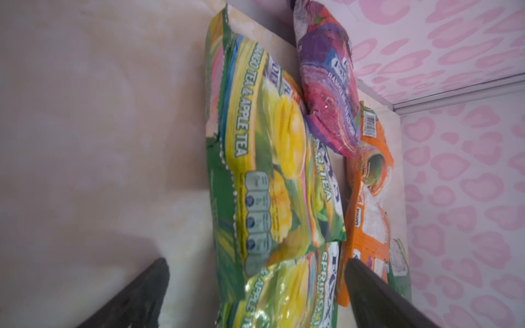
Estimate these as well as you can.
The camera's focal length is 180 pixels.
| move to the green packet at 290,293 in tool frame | 23 millimetres to the right, then 38 millimetres down, then 10 millimetres forward |
